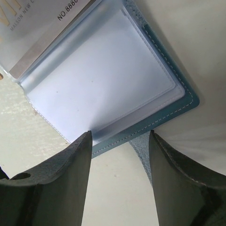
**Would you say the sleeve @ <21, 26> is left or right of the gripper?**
Left.

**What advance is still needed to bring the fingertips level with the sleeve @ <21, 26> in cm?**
3.7 centimetres.

